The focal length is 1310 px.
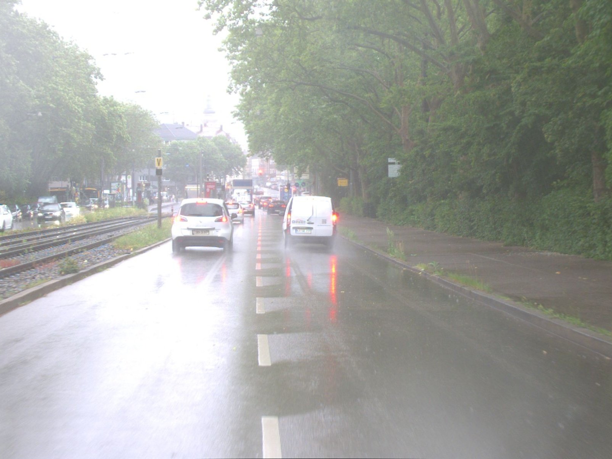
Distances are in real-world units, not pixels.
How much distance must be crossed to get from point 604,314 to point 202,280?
76.0 ft

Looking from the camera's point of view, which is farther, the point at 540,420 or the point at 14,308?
the point at 14,308

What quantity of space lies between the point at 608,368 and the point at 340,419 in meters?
4.18

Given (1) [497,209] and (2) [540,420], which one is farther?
(1) [497,209]

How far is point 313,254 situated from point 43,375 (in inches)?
1028

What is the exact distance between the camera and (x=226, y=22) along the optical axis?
184ft

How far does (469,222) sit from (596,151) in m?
17.3

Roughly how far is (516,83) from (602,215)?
193 inches

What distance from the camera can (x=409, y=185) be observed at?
66635 mm

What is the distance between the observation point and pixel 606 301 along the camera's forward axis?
19265mm

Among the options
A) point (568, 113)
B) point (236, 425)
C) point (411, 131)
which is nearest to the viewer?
point (236, 425)

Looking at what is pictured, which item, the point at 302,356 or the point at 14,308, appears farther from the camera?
the point at 14,308

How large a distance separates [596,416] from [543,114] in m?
28.2

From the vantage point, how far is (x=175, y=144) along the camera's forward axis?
54368 millimetres

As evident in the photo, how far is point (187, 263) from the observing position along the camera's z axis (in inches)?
1530

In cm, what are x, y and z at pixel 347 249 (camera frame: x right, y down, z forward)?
(134, 64, 4265)

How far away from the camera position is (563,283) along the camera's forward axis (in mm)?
23156

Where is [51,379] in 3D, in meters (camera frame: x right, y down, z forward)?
(-2.20, 1.29, 11.33)

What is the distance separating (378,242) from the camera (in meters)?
46.3

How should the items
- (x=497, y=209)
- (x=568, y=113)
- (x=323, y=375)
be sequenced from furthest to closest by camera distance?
(x=497, y=209), (x=568, y=113), (x=323, y=375)

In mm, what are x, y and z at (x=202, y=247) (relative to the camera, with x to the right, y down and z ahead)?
(-3044, 534, 38641)

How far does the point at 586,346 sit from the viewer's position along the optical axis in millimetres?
14785

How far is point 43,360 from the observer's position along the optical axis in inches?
489
